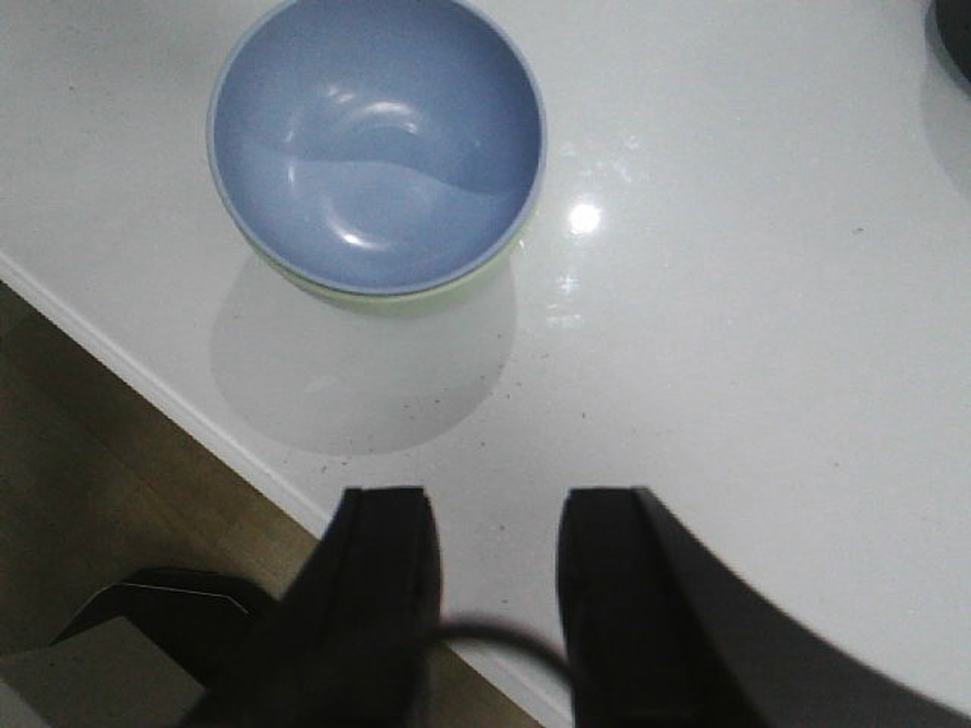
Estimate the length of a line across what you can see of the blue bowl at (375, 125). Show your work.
True span ≈ 13.3 cm
Opposite edges: (210, 148), (542, 148)
Apparent span = 542 - 210 = 332 px
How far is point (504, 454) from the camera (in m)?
0.33
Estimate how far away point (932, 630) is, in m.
0.30
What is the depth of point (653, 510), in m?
0.10
